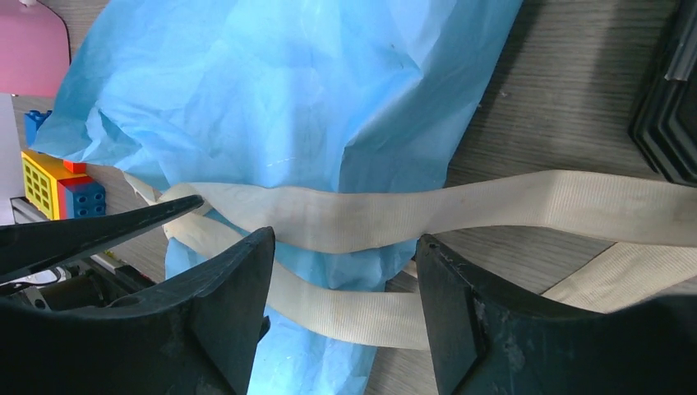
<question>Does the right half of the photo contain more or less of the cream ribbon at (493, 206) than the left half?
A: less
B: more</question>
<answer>B</answer>
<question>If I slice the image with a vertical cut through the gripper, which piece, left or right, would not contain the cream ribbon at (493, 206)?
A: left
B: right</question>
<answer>A</answer>
